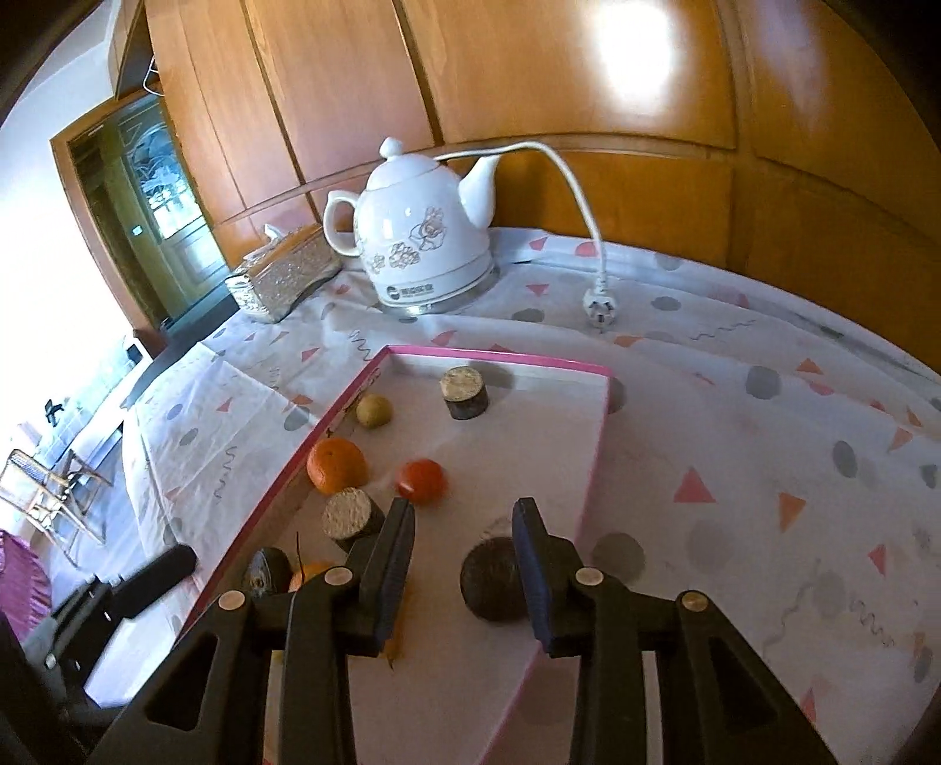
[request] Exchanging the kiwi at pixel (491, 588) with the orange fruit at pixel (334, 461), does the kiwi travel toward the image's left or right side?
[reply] left
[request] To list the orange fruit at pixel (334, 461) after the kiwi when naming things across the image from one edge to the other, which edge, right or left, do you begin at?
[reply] right
